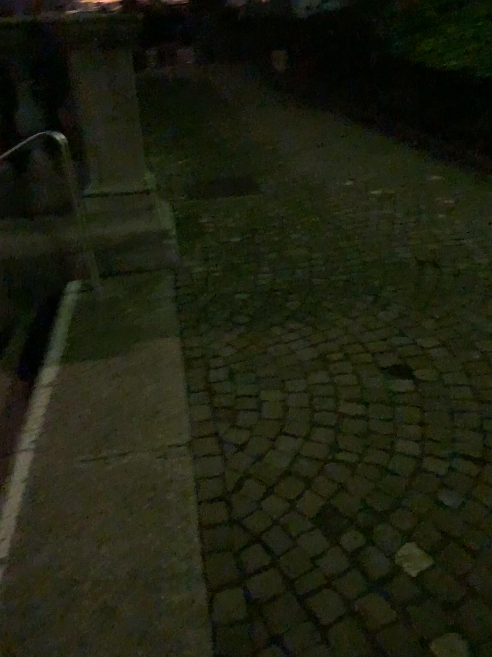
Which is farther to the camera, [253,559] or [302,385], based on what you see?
[302,385]

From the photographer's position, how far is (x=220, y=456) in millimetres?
1966

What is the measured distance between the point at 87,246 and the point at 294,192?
6.59ft

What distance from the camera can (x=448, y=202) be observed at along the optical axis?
14.0 ft

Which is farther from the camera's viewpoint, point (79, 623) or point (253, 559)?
point (253, 559)

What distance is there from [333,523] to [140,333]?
4.88 ft

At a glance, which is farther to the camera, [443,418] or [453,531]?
[443,418]

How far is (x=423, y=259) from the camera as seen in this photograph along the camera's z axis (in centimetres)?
337

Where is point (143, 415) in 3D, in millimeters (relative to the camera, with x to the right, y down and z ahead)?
(-411, 382, 2195)

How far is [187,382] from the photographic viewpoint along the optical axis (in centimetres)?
239

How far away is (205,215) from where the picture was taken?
4371 millimetres

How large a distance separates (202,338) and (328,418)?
33.1 inches

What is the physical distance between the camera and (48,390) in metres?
2.42

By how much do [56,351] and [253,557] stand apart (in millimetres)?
1570

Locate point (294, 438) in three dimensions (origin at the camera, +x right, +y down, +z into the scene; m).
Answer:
(0.19, 0.44, 2.04)

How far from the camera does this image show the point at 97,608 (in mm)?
1469

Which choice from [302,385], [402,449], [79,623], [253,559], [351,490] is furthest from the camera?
[302,385]

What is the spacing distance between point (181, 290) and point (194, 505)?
1.65 meters

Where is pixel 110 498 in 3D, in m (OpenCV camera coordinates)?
(-0.45, 0.59, 1.81)

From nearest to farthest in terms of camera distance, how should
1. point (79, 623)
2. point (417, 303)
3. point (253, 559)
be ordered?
point (79, 623) → point (253, 559) → point (417, 303)

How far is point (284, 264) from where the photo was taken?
137 inches

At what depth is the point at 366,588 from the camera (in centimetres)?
148

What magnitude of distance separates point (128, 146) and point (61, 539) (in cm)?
237
